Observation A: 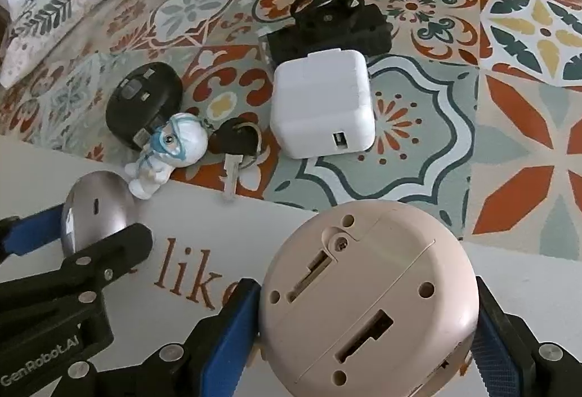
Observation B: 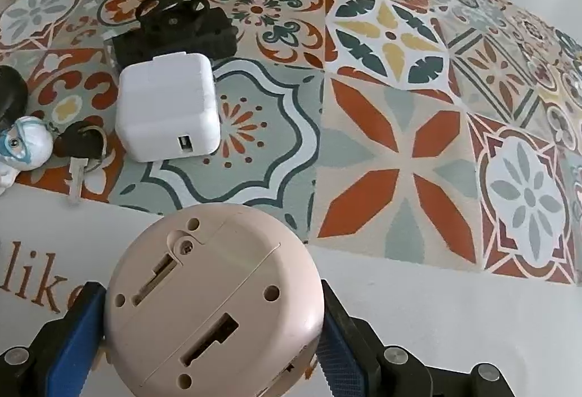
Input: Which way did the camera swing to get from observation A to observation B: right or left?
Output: Right
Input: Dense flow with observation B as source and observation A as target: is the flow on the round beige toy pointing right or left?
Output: Right
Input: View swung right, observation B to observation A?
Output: No
